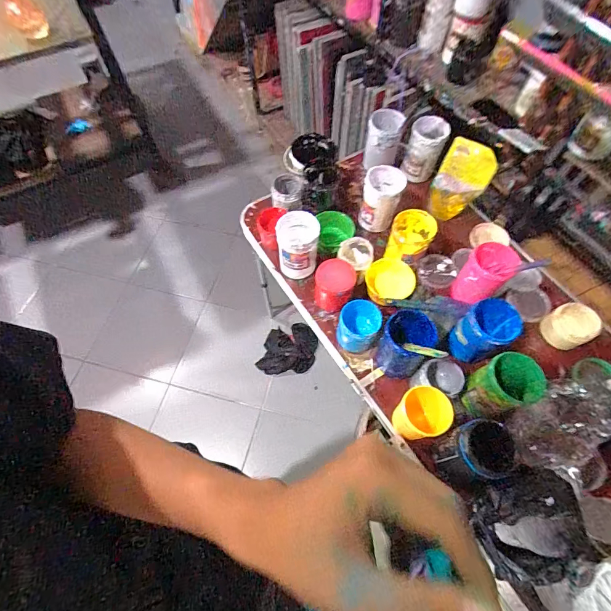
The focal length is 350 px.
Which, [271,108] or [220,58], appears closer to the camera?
[271,108]

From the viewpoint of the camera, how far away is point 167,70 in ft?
6.84

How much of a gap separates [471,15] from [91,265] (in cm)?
184.3

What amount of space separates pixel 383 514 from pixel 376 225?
83.9 cm

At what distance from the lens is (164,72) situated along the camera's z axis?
211.8 cm

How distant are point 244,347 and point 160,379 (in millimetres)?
363

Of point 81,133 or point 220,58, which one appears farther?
point 220,58

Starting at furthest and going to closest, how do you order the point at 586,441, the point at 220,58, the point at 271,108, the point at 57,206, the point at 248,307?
the point at 220,58 > the point at 271,108 > the point at 57,206 > the point at 248,307 > the point at 586,441

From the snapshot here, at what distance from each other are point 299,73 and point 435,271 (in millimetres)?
1286

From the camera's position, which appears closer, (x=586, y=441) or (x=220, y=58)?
(x=586, y=441)

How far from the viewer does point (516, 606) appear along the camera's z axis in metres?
0.58

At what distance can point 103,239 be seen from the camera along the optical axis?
6.043 feet

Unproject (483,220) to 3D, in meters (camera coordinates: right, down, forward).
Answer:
(0.490, -0.235, 0.975)

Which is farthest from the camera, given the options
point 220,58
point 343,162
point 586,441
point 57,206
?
point 220,58

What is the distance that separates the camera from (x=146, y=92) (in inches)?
92.09

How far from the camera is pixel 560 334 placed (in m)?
0.78

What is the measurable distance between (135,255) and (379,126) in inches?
53.93

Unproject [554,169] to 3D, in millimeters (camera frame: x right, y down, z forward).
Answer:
(718, -394, 1020)

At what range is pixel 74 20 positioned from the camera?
1.08 meters

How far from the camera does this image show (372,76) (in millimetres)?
1308

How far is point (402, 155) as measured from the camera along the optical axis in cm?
97.5

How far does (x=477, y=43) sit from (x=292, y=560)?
1393 millimetres

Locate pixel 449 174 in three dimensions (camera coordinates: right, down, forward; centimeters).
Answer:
(36.5, -33.2, 89.7)
